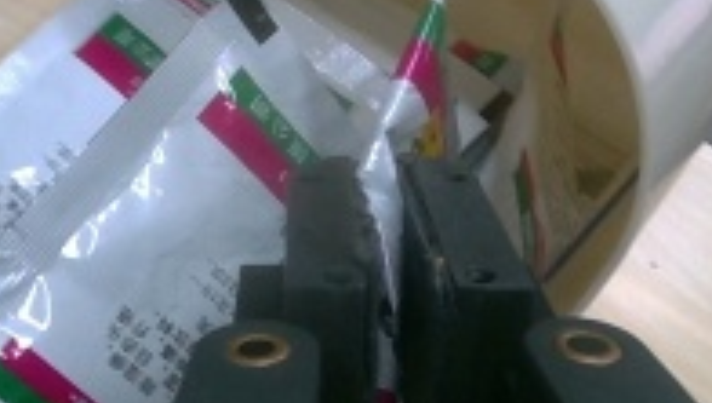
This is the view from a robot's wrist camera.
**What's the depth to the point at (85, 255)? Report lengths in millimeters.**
The point at (85, 255) sits about 104 millimeters away.

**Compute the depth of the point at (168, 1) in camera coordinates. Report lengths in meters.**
It's roughly 0.178 meters from the lens.

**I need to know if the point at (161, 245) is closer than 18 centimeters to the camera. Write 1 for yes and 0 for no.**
1

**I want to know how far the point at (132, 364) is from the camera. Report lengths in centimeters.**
Roughly 10.5 centimeters from the viewpoint.

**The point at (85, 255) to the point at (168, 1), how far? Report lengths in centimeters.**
Just about 9.2 centimeters.

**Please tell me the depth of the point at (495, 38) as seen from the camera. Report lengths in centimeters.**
Looks like 20.8 centimeters.

